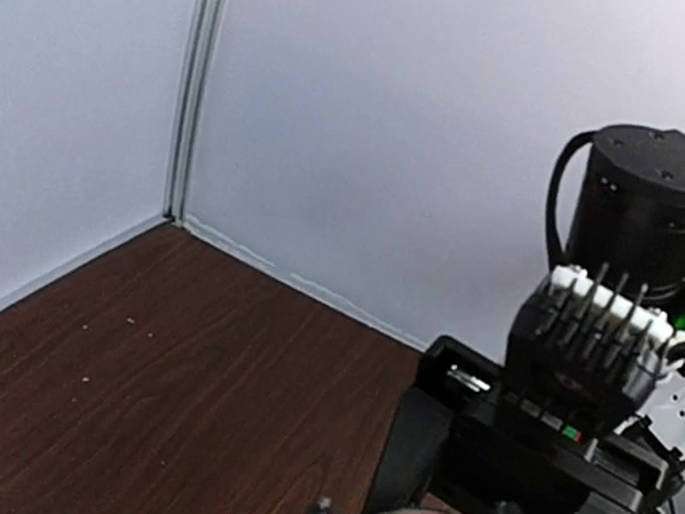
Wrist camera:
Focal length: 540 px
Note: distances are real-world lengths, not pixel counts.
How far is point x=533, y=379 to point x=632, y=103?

546 mm

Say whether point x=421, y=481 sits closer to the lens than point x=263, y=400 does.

Yes

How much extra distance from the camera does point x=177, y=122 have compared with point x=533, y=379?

682 mm

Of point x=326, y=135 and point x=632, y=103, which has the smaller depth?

Point x=632, y=103

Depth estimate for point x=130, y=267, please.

726 mm

